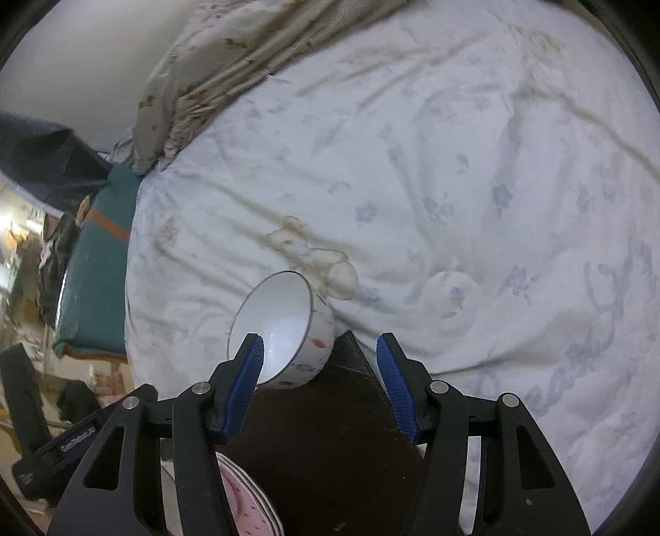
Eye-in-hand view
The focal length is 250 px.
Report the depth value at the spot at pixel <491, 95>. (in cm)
18.6 centimetres, roughly.
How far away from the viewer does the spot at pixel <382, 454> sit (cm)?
About 17.4 centimetres from the camera.
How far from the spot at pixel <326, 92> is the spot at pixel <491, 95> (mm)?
Approximately 252 millimetres.
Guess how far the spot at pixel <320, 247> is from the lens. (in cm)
Close to 25.3 centimetres.
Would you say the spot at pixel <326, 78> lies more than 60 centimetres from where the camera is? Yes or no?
no
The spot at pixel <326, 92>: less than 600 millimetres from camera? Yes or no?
yes
